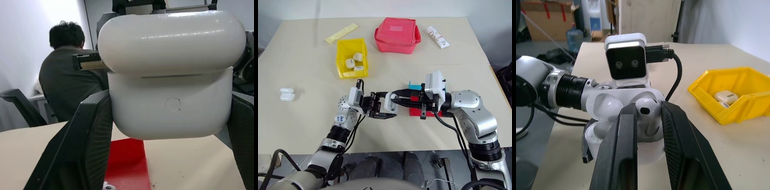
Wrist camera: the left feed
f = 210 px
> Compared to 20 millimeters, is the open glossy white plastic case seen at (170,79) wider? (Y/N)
Y
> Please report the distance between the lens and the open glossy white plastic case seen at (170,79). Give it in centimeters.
8.5
